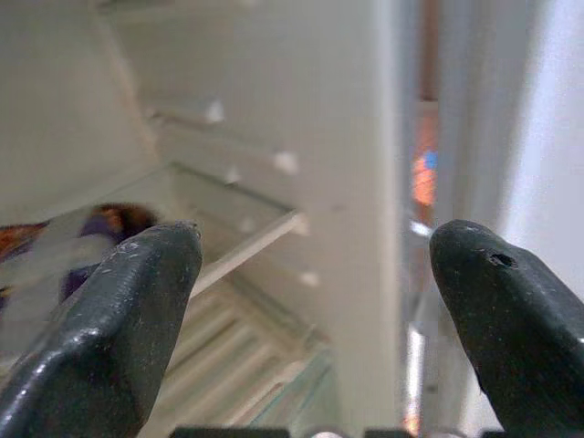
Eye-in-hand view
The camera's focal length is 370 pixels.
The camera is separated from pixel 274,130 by 0.28 metres.
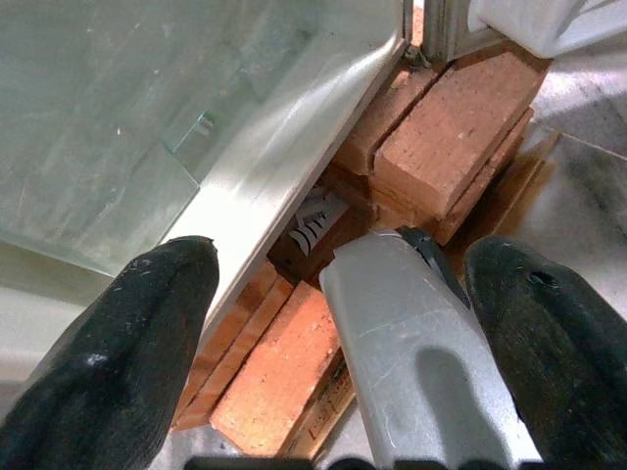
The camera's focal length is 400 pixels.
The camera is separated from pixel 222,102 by 0.37 metres.
